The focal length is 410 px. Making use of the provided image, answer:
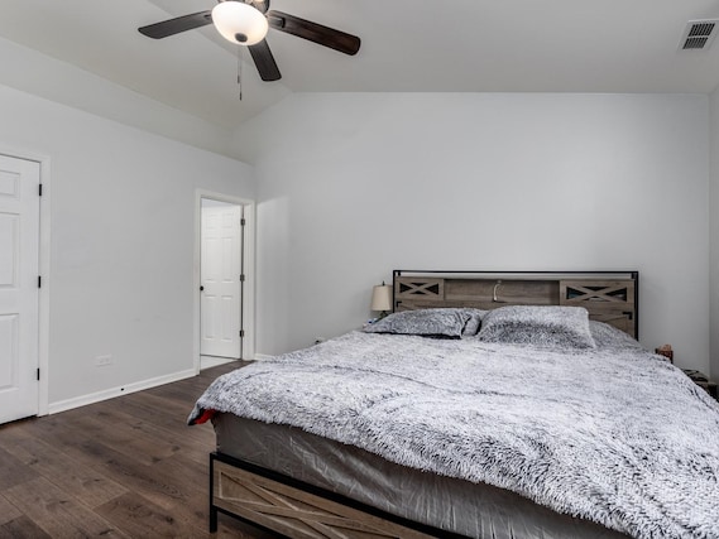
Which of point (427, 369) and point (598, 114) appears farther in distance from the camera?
point (598, 114)

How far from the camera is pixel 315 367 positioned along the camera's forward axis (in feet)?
6.30

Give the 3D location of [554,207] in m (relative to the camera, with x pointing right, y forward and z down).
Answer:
(1.73, 3.61, -0.55)

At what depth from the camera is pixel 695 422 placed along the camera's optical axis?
1.27 meters

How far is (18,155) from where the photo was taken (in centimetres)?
297

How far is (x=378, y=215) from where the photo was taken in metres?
4.21

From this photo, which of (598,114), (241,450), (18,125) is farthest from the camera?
(598,114)

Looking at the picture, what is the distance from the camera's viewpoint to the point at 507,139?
12.4 feet

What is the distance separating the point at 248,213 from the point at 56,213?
197cm

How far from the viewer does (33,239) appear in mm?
3069

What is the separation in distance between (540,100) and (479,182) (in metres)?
0.88

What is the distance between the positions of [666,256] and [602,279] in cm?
54

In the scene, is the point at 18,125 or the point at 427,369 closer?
the point at 427,369

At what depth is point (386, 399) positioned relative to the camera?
150 cm

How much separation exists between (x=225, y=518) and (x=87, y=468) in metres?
0.97

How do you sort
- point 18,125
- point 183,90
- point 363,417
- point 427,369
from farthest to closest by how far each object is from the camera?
point 183,90 > point 18,125 > point 427,369 > point 363,417

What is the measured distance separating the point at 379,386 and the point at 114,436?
2.13 meters

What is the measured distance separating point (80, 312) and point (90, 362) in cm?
43

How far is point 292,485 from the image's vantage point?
1530 mm

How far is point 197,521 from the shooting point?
183 cm

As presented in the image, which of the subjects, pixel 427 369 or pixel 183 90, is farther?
pixel 183 90

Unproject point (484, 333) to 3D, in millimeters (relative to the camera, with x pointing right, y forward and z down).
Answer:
(910, 2958, 468)

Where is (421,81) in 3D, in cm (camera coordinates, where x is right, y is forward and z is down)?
(57, 376, -174)
